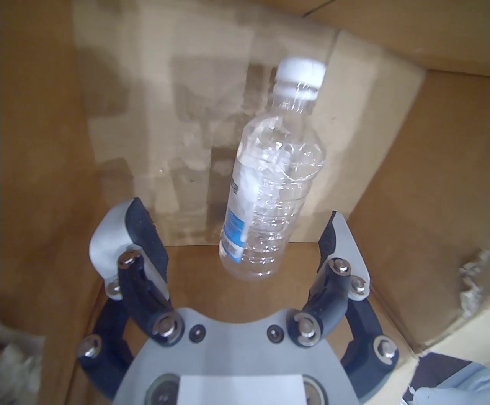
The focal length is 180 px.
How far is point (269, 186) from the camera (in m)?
0.122
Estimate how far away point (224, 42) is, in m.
0.120
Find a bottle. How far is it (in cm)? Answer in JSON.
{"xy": [280, 159], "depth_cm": 11.2}
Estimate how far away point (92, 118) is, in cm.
12.8
